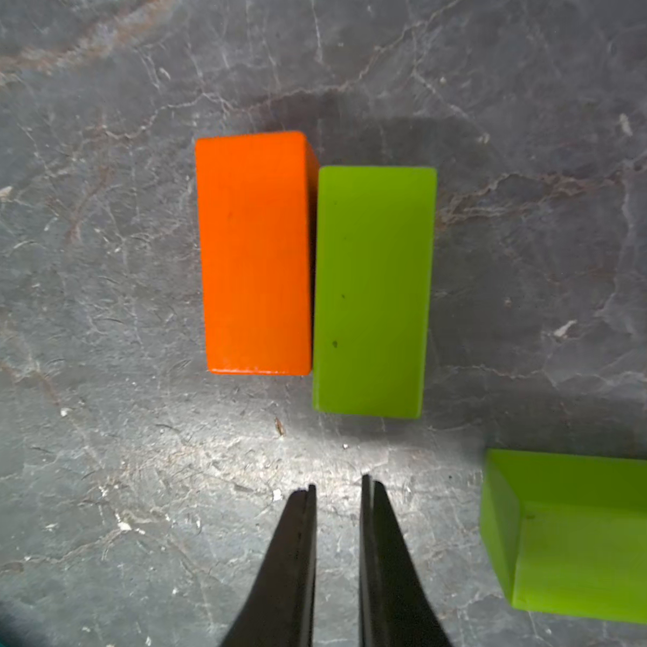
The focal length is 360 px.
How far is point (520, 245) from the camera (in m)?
0.119
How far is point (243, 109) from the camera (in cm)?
12.4
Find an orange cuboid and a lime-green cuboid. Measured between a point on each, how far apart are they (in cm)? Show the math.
Orange cuboid: at (254, 251), depth ~ 9.8 cm
Lime-green cuboid: at (372, 290), depth ~ 9.4 cm
Gap across the image ~ 3.3 cm
Depth gap = 9.8 - 9.4 = 0.4 cm
Total distance = sqrt(gap across the image**2 + depth gap**2) = sqrt(3.3**2 + 0.4**2) = 3.3 cm
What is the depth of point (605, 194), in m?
0.115
